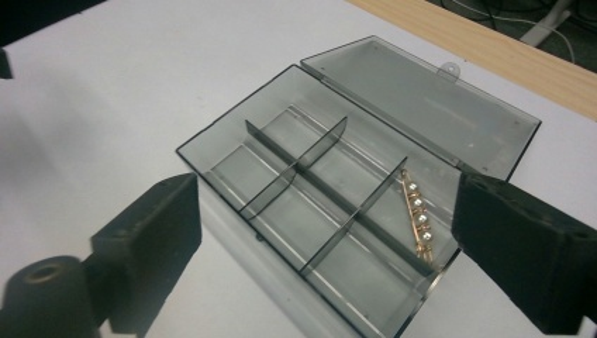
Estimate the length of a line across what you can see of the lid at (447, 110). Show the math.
Physical span ≈ 19.7 cm
Edge pixels: (347, 45), (518, 157)
Span in the image = sqrt((518 - 347)^2 + (157 - 45)^2) = 204 px
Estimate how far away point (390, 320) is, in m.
0.195
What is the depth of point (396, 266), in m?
0.211
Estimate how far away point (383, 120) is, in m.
0.241
